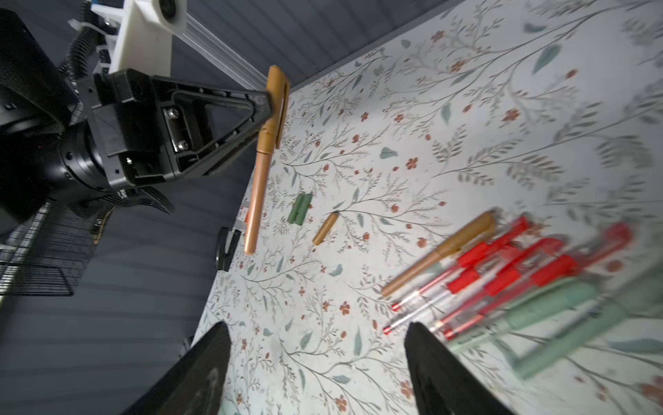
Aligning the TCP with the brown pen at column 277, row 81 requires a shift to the left.
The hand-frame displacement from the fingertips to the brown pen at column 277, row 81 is 3.1 cm to the left, 8.7 cm up and 10.8 cm forward.
